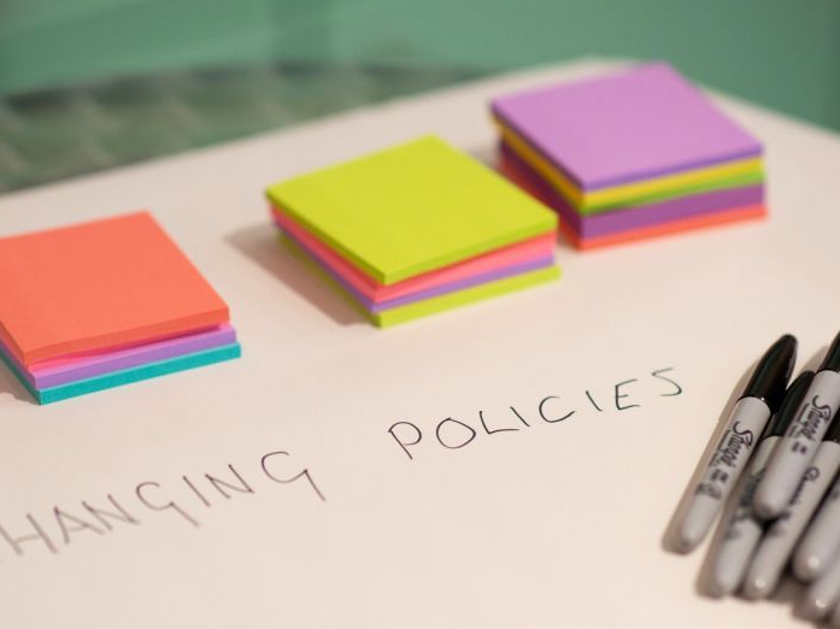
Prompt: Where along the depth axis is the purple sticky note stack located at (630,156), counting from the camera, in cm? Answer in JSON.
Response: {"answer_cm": 91.9}

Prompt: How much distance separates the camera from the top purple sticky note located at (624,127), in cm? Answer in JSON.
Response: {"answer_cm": 93.9}

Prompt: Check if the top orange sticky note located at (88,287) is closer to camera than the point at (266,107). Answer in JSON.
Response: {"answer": true}

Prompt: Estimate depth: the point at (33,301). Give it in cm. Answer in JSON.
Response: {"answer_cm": 84.9}

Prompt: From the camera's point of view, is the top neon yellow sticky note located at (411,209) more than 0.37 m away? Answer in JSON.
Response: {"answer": true}

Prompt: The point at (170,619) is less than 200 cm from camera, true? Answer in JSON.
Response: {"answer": true}

